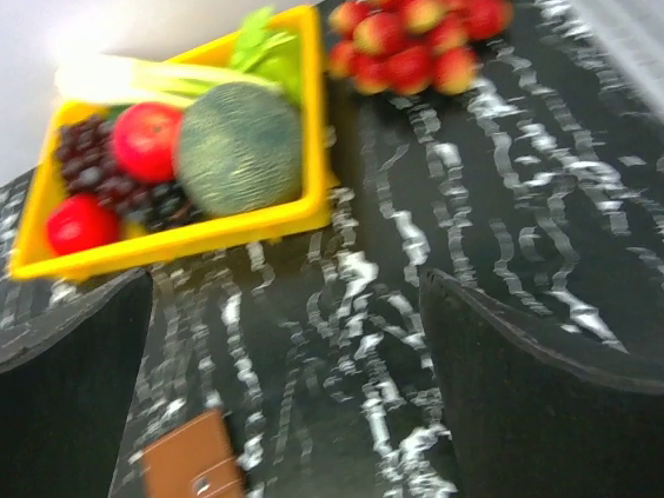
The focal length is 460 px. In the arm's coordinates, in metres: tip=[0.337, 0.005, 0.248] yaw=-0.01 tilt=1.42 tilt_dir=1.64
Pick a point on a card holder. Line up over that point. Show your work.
Card holder: at (191, 465)
Spot straight below the gripper: (436, 397)
Gap right in the image ≈ -0.198 m
Gap up in the image ≈ -0.040 m
Image right, in the arm's axes = (cos(yaw), sin(yaw)) = (cos(-0.01), sin(-0.01)) = (1.000, -0.010)
Image up, in the arm's axes = (-sin(yaw), cos(yaw)) = (0.010, 1.000)
Move = gap right × image right + gap up × image up = -0.198 × (1.000, -0.010) + (-0.040) × (0.010, 1.000) = (-0.198, -0.038) m
New position = tip + move = (0.337, 0.005) + (-0.198, -0.038) = (0.139, -0.033) m
Length of the move = √((-0.198)² + (-0.038)²) = 0.202 m
Lined up before moving (within 0.02 m)? 0.202 ≥ 0.02, so no
